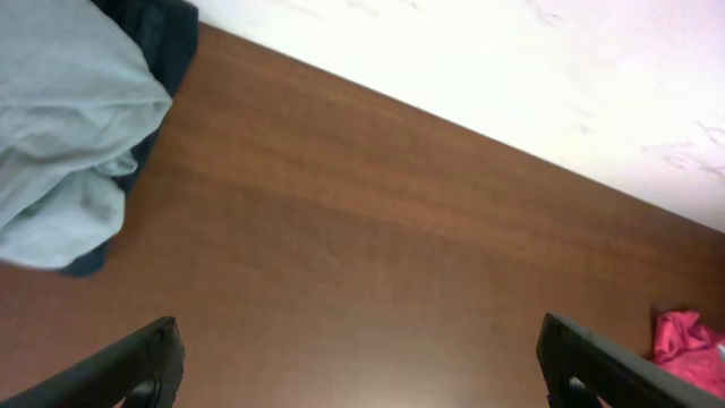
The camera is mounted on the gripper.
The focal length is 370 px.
Measured from the camera, the crumpled pale grey-blue T-shirt at (57, 125) is 24.8 cm away.
In the real scene, the crumpled pale grey-blue T-shirt at (57, 125) and pixel (168, 175) are separated by 10.4 cm, point to point.
The distance between the camera and pixel (154, 107) comes out to 29.3 cm.
The range offset of pixel (656, 281) beyond pixel (596, 35) is 32.9 cm.
Between pixel (648, 207) and pixel (444, 49), the one lying at greater depth is pixel (648, 207).
